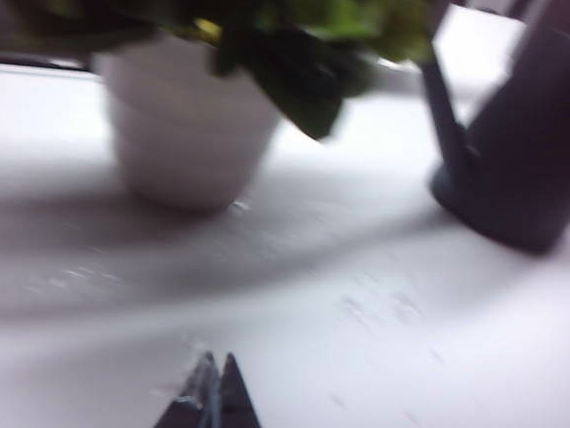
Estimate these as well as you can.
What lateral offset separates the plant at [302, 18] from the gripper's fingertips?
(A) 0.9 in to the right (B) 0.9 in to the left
A

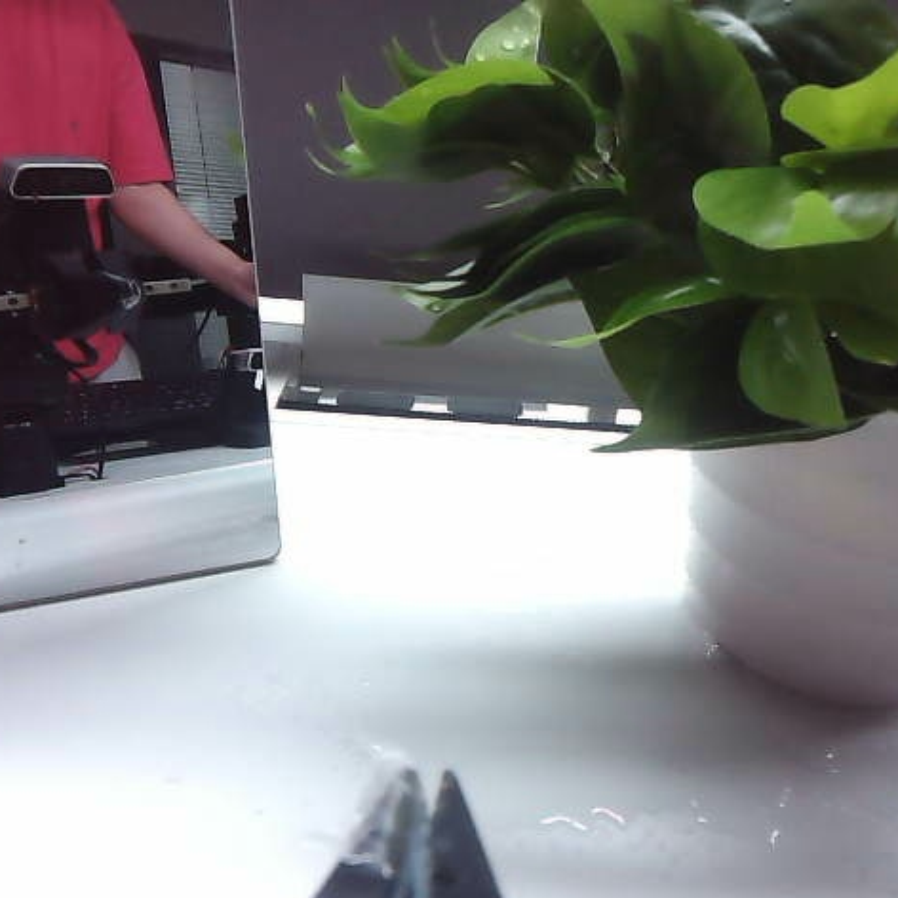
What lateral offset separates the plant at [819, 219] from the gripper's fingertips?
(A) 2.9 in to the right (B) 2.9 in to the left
A

